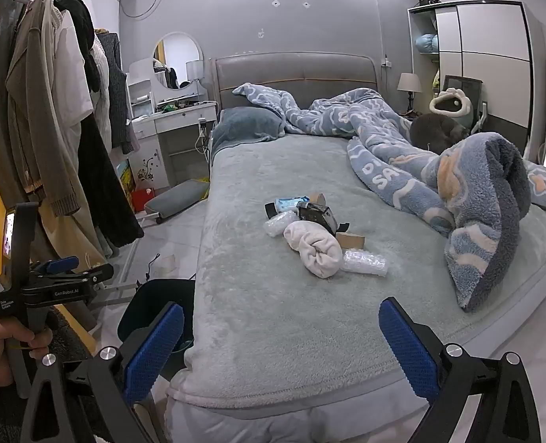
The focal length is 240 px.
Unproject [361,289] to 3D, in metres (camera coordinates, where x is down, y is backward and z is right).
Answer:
(0.090, -0.299, 0.118)

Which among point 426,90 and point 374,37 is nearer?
point 374,37

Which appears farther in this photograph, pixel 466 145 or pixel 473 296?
pixel 466 145

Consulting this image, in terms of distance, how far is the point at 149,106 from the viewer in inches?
66.09

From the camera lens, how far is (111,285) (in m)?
0.890

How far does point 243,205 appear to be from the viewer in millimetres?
569

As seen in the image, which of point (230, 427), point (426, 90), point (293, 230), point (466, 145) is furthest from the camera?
point (426, 90)

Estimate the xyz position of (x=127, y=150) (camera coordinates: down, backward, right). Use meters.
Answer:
(-0.393, -1.107, -0.792)

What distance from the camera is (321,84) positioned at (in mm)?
1802

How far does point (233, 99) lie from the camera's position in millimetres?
1703

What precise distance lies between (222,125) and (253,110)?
200 millimetres

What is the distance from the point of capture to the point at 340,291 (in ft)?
0.994

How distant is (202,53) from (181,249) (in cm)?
163.9

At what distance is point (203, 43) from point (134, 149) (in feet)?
3.991

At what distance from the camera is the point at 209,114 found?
1.646 m

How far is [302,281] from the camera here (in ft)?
1.075

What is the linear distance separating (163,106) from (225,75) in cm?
57.3

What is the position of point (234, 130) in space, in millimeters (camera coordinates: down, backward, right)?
(-494, -1235, -210)

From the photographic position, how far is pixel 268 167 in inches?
31.27

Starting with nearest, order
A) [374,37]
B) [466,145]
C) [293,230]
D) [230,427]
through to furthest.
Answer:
[230,427], [466,145], [293,230], [374,37]

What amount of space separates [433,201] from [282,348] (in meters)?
0.385

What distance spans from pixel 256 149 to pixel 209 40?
144.3 centimetres

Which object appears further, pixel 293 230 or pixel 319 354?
pixel 293 230
